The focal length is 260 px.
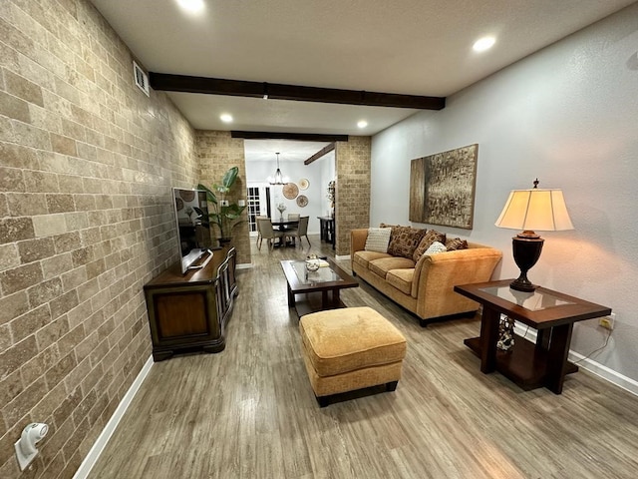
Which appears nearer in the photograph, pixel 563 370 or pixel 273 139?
pixel 563 370

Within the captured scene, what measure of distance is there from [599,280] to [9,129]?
142 inches

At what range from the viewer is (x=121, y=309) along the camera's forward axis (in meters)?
1.79

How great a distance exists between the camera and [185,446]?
1476mm

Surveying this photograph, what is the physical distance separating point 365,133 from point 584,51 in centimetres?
352

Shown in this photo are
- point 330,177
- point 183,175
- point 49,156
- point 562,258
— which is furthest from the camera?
point 330,177

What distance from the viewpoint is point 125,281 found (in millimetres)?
1866

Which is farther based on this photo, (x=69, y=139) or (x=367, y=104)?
(x=367, y=104)

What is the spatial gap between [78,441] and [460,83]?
171 inches

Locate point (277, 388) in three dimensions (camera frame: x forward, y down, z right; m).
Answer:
(1.92, 1.11, -0.31)

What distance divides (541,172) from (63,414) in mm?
3701

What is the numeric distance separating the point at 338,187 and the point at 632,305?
437 centimetres

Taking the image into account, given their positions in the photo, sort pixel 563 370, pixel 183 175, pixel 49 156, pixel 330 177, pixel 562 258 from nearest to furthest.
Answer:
pixel 49 156 → pixel 563 370 → pixel 562 258 → pixel 183 175 → pixel 330 177

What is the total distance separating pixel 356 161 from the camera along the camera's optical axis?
18.1ft

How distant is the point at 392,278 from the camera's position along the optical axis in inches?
122

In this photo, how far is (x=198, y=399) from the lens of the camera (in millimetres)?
1826

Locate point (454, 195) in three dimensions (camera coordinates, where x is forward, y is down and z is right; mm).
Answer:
(3305, -566, 1723)

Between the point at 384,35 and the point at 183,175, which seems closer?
the point at 384,35

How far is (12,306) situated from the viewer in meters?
1.01

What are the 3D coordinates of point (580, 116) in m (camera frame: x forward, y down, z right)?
(2.05, -0.97, 2.07)

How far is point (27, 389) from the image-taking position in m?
1.04

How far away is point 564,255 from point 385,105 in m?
2.50

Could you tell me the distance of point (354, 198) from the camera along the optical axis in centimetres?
562
